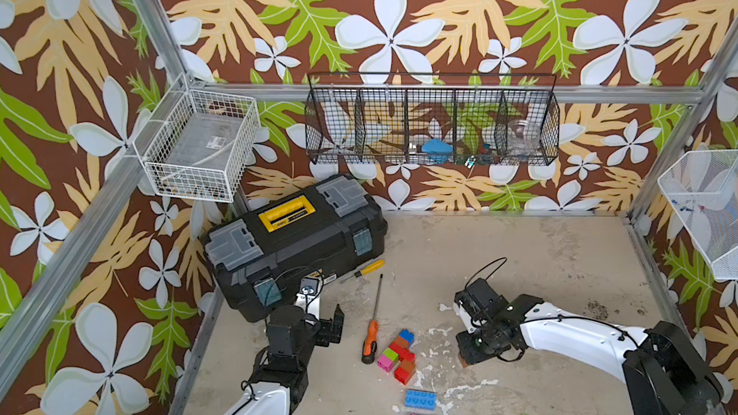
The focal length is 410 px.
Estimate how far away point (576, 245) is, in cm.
116.4
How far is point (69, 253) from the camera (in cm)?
60.8
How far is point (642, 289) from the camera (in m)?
1.069
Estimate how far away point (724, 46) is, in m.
0.871
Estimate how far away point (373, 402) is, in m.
0.882
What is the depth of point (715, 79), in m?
0.910
